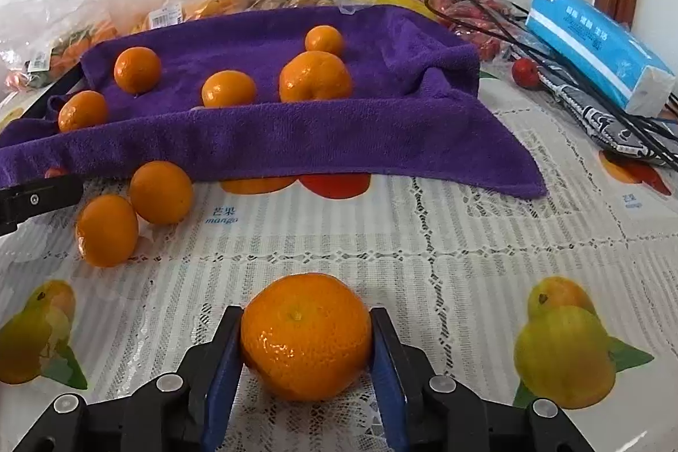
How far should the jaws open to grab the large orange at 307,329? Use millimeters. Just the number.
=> 39
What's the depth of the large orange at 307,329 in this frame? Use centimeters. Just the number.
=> 10
